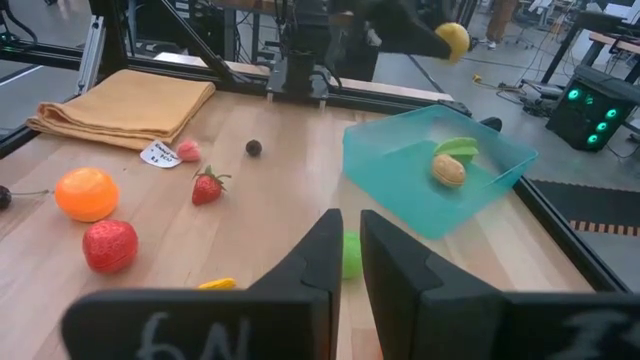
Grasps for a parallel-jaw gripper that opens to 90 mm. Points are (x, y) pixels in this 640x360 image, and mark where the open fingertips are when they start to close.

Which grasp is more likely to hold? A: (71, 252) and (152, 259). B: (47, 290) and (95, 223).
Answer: A

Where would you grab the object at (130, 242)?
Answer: [[73, 270], [151, 243]]

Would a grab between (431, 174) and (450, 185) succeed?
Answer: No

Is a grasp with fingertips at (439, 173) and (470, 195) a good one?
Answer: No

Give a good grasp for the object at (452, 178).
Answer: [[419, 166], [464, 194]]

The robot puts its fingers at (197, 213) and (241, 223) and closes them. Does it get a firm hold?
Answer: No

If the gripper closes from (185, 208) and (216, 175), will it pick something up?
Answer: Yes

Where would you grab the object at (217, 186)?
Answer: [[192, 187], [227, 200]]

